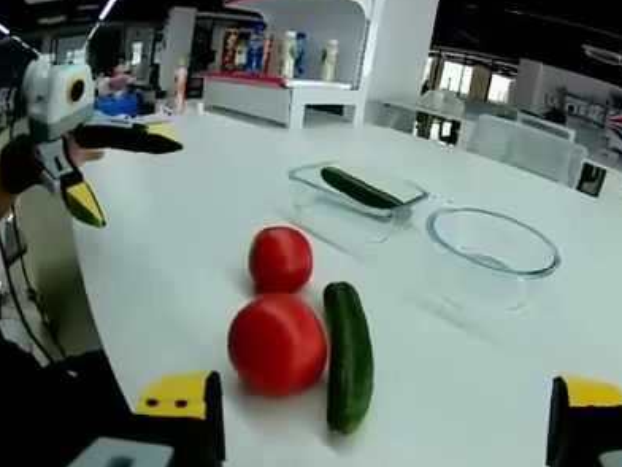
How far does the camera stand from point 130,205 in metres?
0.514

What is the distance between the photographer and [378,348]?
283mm

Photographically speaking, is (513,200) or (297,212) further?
(513,200)

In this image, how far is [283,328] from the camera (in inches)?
8.63

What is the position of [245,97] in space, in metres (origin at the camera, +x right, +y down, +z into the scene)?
(-0.287, -0.539, 1.267)

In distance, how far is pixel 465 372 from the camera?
25.2cm

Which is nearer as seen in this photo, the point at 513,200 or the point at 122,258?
the point at 122,258

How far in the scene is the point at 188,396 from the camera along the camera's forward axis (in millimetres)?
91

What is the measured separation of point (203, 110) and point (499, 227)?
4.642 ft

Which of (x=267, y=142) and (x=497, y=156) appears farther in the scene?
(x=497, y=156)

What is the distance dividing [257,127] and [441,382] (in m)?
1.042

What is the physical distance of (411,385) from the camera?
0.245 meters

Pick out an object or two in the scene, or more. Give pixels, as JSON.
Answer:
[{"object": "rectangular glass container", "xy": [310, 173]}, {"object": "empty round glass bowl", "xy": [494, 242]}]

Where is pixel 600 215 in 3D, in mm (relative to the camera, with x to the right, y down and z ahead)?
(754, -41, 638)

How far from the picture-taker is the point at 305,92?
3.591 feet

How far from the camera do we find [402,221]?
51.1cm

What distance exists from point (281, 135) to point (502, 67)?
6.623m

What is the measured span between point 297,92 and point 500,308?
973mm
